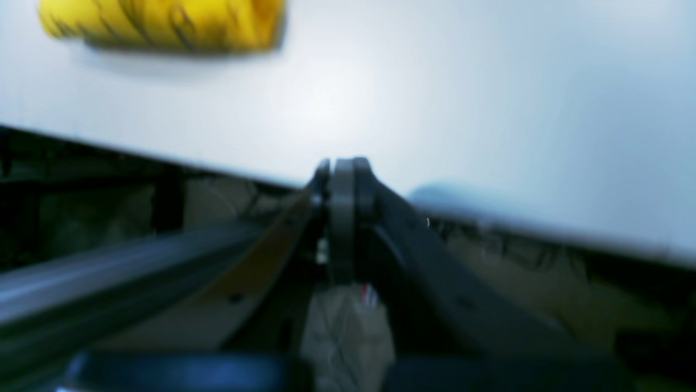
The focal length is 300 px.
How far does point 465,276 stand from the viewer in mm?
64

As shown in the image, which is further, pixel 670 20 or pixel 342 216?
pixel 670 20

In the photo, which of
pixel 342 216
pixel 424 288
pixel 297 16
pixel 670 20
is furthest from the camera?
pixel 297 16

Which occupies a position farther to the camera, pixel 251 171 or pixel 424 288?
pixel 251 171

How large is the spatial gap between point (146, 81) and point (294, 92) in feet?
0.502

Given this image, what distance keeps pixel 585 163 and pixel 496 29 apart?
89 millimetres

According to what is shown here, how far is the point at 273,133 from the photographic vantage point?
225 millimetres

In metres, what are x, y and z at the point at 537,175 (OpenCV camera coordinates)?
(0.107, -0.012, 0.169)

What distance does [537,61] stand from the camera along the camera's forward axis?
164 mm

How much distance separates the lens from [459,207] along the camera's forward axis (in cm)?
18.5

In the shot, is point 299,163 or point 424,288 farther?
point 299,163

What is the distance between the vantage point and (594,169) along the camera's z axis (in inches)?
6.26

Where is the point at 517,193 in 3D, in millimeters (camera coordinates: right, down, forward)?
(98, -2, 173)

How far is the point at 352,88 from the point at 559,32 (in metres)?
0.120

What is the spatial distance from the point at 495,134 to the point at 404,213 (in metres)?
0.118

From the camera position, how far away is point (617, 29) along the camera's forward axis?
0.492ft

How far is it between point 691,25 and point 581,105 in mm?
56

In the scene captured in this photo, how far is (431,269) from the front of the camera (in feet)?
0.217

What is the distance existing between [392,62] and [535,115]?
0.089m

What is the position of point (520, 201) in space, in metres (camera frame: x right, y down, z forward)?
(0.099, 0.003, 0.173)

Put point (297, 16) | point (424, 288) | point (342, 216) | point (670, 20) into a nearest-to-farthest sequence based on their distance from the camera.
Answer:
1. point (424, 288)
2. point (342, 216)
3. point (670, 20)
4. point (297, 16)

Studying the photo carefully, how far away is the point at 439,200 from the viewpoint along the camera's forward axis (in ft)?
0.617

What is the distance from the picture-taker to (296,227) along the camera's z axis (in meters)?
0.082
